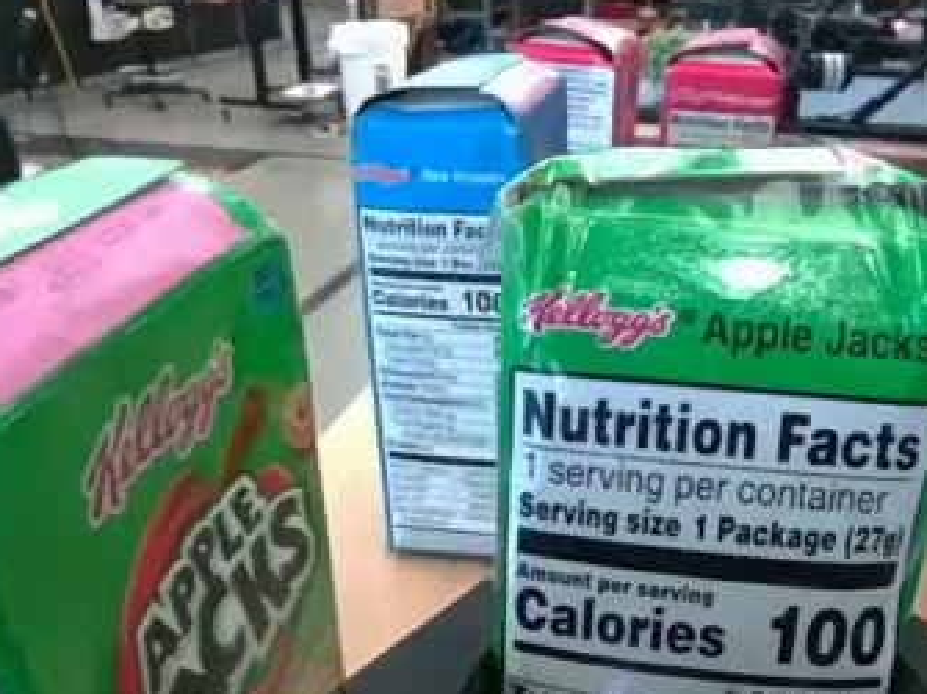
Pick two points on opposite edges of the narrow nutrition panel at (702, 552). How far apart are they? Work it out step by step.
Physical size ≈ 3.8 cm
Endpoints: (502, 548), (923, 557)
Size in pixels = sqrt((923 - 502)^2 + (557 - 548)^2) = 421 px
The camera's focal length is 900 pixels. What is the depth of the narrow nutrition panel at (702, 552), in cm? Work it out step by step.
Depth = focal length * physical size / size in pixels = 900 * 3.8 / 421 = 8.1 cm
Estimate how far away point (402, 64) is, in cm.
549.2
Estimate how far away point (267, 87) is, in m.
5.609
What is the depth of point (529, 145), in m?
0.207
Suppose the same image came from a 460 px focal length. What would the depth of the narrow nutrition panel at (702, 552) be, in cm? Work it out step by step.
Depth = focal length * physical size / size in pixels = 460 * 3.8 / 421 = 4.2 cm
